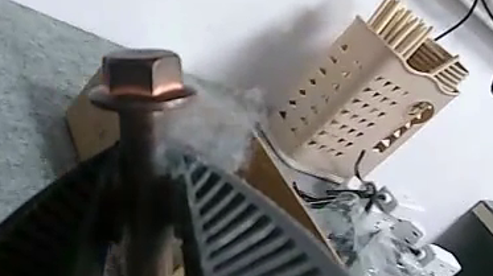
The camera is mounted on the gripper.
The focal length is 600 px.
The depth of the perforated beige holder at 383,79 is 21.6 inches.
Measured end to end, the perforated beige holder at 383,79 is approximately 7.1 inches.
